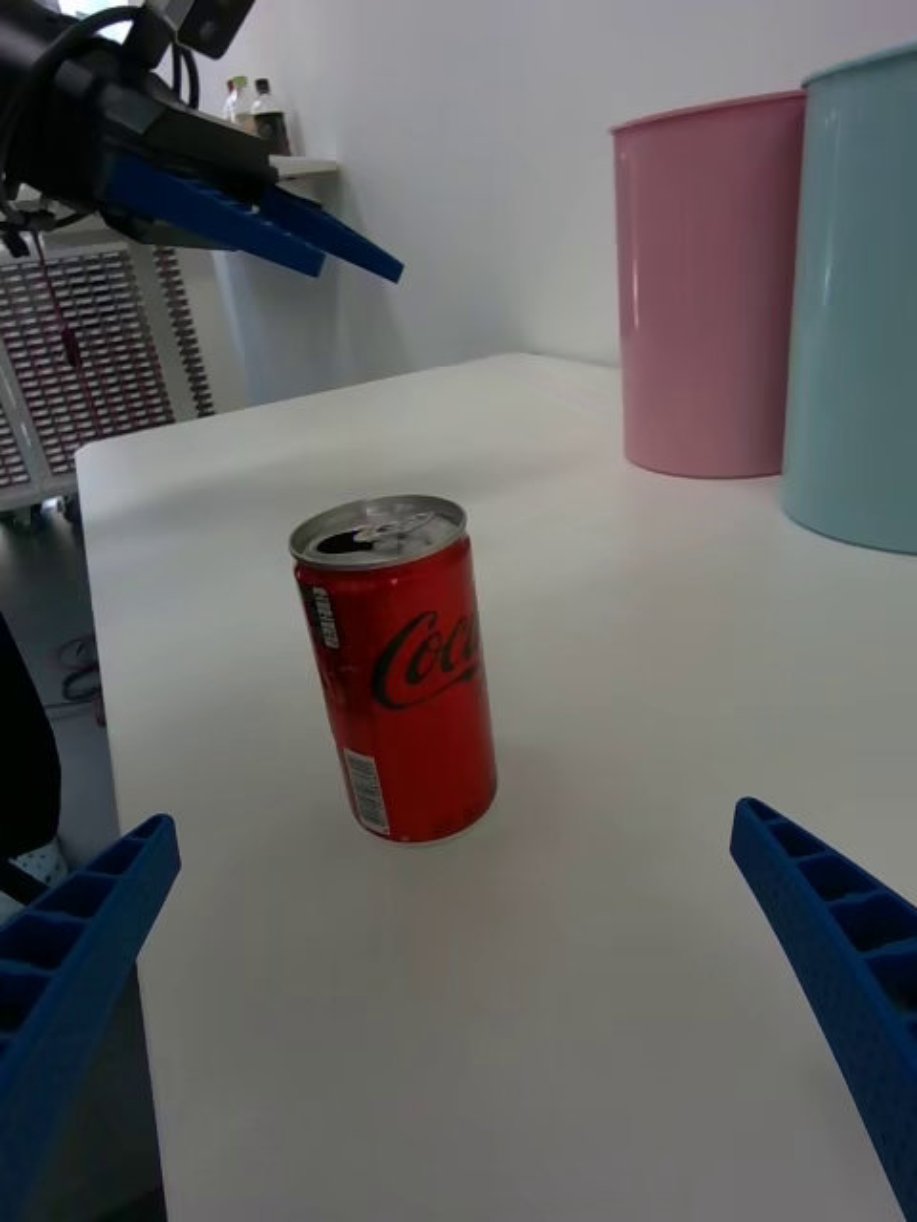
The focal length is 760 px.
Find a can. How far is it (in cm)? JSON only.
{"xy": [390, 608], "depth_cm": 20.1}
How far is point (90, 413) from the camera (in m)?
2.772
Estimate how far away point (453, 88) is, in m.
1.016
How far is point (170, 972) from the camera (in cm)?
20.8
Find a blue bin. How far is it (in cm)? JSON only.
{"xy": [851, 413], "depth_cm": 37.4}
